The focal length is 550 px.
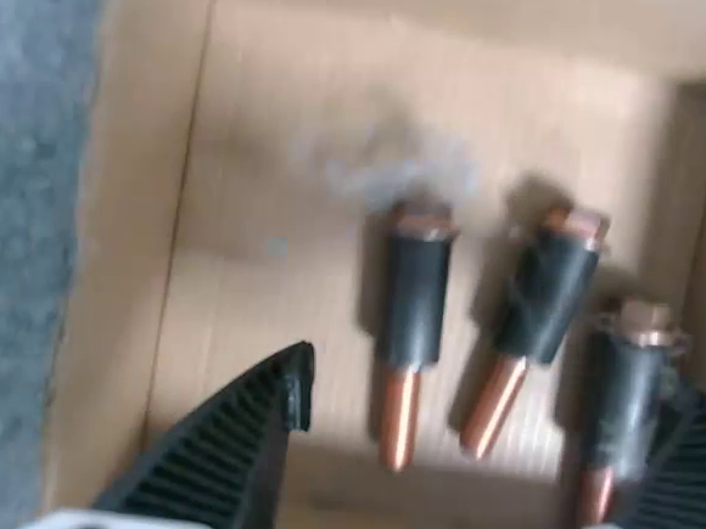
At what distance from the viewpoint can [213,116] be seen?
0.157 metres

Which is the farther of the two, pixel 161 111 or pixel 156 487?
pixel 161 111

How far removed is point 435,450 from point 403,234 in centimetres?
6.8

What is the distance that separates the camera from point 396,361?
15.2 centimetres

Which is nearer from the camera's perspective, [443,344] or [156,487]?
[156,487]

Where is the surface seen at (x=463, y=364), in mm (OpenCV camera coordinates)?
(33, 30, 164)

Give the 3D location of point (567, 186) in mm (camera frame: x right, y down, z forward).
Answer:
(63, -23, 160)

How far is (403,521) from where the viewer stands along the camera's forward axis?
16.8 centimetres

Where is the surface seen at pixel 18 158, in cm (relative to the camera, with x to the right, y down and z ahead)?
(-9.6, -3.0, 15.9)

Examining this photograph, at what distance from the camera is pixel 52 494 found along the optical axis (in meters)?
0.116

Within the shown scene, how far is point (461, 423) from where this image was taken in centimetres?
16.5

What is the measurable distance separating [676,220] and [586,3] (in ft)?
0.230

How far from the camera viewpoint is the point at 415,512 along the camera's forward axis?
16.6 centimetres

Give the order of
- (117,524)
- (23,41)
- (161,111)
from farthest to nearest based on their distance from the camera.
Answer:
(23,41) > (161,111) > (117,524)

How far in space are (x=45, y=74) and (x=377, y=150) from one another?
0.097 metres

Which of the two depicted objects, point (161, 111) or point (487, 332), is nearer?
point (161, 111)

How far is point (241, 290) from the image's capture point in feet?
0.533

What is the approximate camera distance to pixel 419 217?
0.498 feet

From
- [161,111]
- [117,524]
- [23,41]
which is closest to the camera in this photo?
[117,524]

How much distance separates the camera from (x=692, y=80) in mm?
155

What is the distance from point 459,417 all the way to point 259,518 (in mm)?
89

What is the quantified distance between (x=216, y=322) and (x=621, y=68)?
13.9 centimetres

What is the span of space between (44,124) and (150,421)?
9.1 cm
